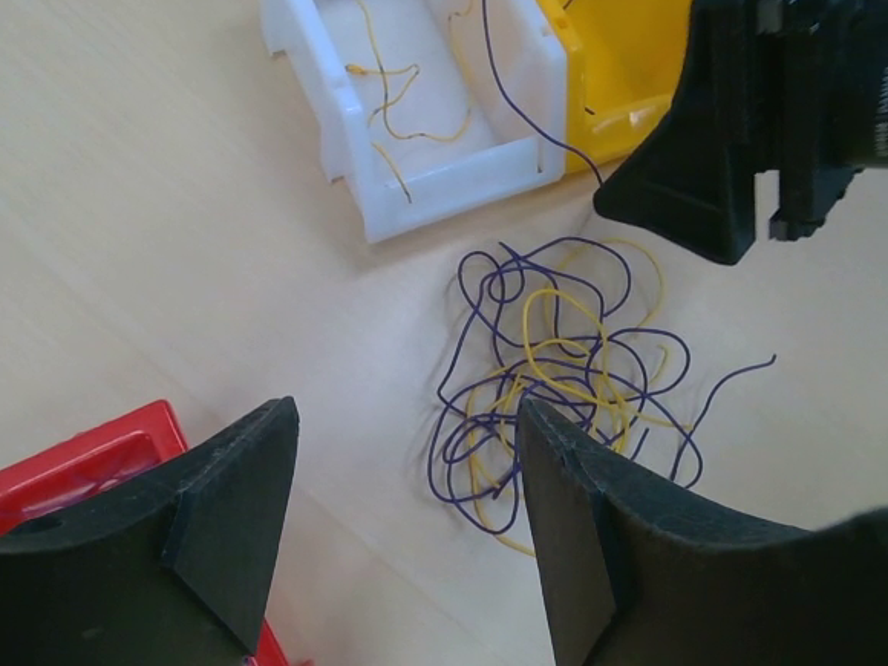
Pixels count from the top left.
Moving the red plastic bin @ column 111, row 453 which way, right or left, would make it more off-centre in the picture? Format: JSON
Answer: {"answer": "left"}
The red plastic bin @ column 111, row 453 would fall on which page of a book spread, right or left, if the image is printed mirrored? Format: JSON
Answer: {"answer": "right"}
